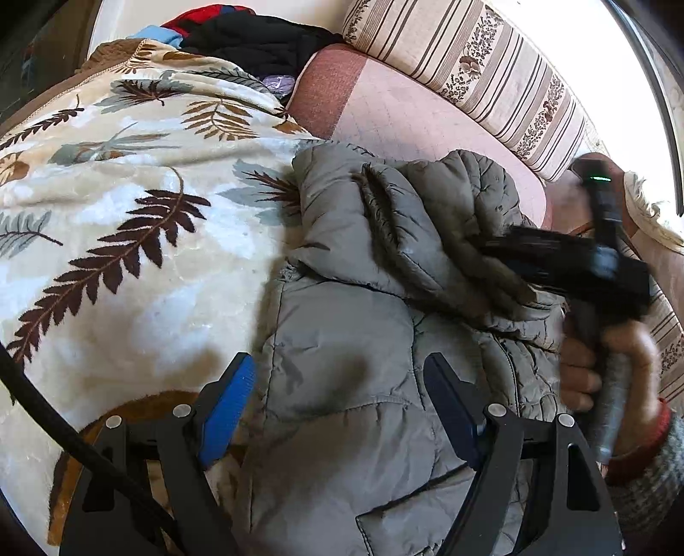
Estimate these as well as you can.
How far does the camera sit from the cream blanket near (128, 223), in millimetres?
around 149 mm
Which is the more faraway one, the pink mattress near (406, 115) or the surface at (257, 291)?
the pink mattress near (406, 115)
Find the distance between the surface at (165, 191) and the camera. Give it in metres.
around 0.180 m
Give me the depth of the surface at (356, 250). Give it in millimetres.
around 187 mm
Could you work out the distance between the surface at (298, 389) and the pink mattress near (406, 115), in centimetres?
around 51.8 cm
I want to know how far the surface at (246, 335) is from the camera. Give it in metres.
around 0.165 m
